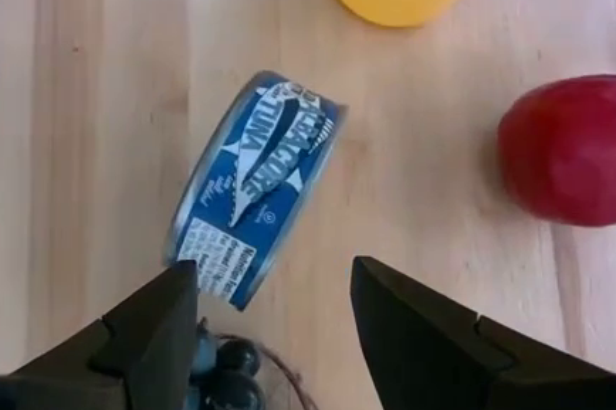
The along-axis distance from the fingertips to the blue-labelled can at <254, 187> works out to 3.3 cm.
